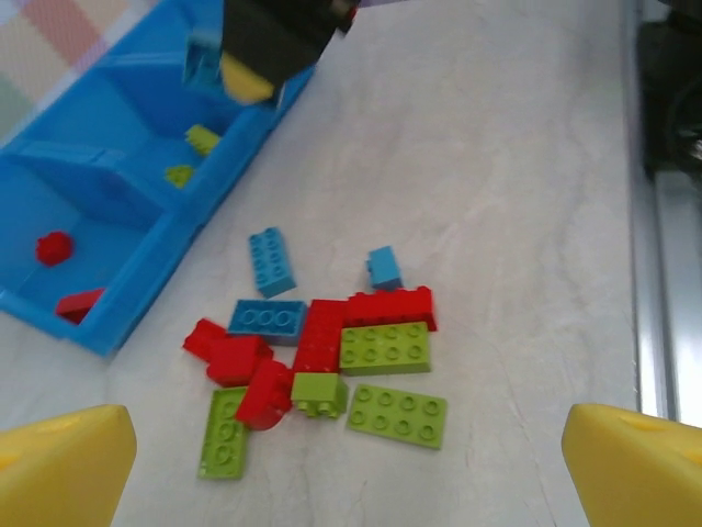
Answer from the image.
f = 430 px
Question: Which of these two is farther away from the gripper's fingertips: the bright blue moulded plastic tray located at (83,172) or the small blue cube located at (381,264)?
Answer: the bright blue moulded plastic tray

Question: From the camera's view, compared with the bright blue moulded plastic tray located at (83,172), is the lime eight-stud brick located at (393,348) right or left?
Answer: right

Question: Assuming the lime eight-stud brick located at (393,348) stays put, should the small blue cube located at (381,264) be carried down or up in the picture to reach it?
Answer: down

